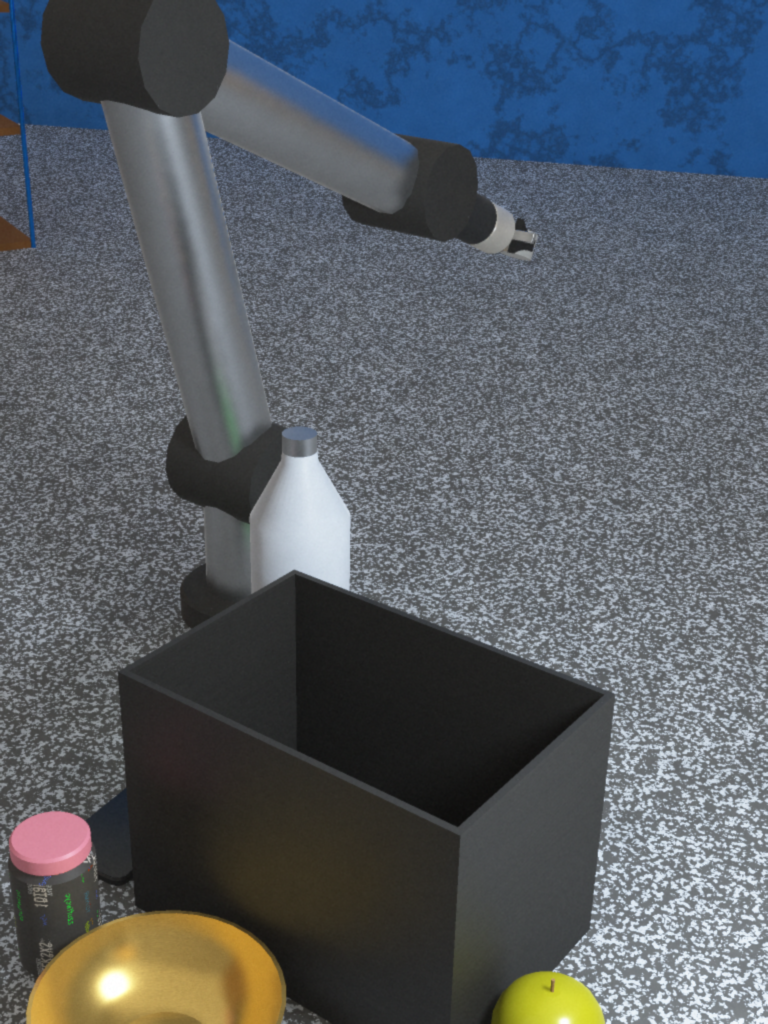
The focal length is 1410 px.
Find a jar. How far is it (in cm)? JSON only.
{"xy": [52, 885], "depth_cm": 100.2}
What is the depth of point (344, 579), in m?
1.236
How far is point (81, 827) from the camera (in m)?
1.029
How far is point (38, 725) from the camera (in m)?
1.340
